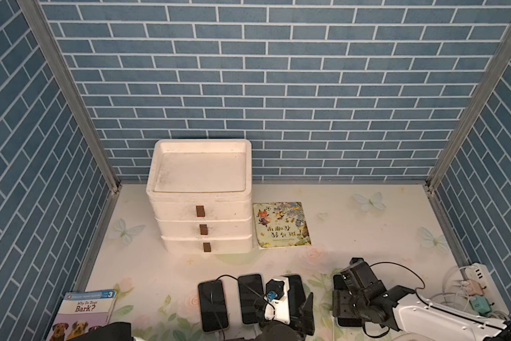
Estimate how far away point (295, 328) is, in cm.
68.0
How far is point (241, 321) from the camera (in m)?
0.897
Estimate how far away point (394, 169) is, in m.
1.227
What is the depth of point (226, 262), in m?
1.016
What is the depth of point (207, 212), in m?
0.897
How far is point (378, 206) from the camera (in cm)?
117.5
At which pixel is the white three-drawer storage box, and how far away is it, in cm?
(199, 192), 86.4 cm
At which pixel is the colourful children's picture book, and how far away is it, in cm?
(280, 224), 111.2 cm
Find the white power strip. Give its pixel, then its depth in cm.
(479, 272), 98.0 cm
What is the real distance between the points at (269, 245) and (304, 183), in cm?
33.2
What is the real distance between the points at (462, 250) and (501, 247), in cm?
19.0
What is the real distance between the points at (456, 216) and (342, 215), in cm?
38.9
